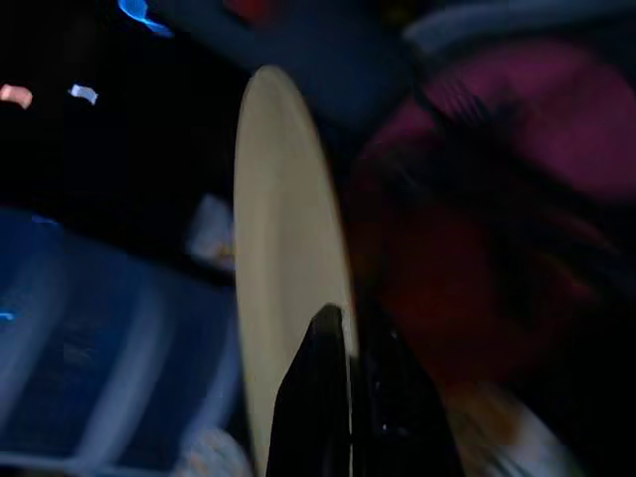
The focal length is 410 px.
Measured from the camera, the surface at (495, 141) is 24 centimetres away.
The cream plate located at (283, 258) appears at a camera distance of 21 centimetres.
The surface at (572, 180) is at a depth of 19 centimetres.
Measured from the camera, the surface at (496, 59) is 26 centimetres away.
Along the camera's viewing axis, the surface at (528, 111) is 22 centimetres out.
